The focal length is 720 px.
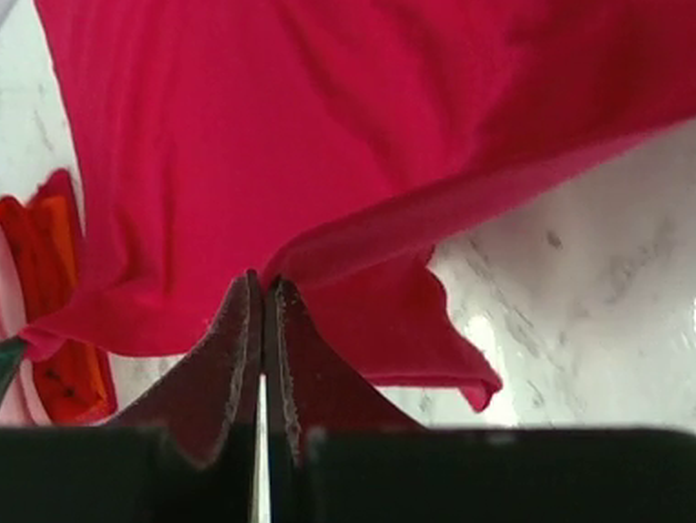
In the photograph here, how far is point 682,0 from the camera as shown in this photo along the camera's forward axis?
235 mm

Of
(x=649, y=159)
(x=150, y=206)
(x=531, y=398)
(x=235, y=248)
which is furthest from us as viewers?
(x=150, y=206)

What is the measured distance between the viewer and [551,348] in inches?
11.74

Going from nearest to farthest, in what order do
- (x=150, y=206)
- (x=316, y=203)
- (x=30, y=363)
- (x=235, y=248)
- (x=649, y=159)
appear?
(x=649, y=159) < (x=316, y=203) < (x=235, y=248) < (x=150, y=206) < (x=30, y=363)

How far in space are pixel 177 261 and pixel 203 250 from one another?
0.035 m

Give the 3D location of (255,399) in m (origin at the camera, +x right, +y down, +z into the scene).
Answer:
(-0.011, 0.017, 0.089)

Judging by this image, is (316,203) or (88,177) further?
(88,177)

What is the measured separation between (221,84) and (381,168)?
0.150 metres

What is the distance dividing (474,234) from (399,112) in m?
0.066

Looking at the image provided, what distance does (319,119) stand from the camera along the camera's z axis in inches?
14.75

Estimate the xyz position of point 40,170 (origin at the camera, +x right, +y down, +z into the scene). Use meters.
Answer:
(-0.319, -0.094, 0.708)

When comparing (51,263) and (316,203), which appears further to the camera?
(51,263)

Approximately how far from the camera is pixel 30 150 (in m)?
0.727

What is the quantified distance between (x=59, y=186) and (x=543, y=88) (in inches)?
19.75

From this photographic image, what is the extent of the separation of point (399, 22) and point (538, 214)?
4.31 inches

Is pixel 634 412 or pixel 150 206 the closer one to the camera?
pixel 634 412

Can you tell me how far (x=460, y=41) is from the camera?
301 millimetres

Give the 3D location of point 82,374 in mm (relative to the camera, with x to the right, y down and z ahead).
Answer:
(-226, 96, 598)

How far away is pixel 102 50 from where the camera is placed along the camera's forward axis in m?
0.557

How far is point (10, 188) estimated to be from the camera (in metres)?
0.785

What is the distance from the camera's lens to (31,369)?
57.4 centimetres

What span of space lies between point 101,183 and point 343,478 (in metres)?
0.586

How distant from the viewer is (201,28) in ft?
1.474
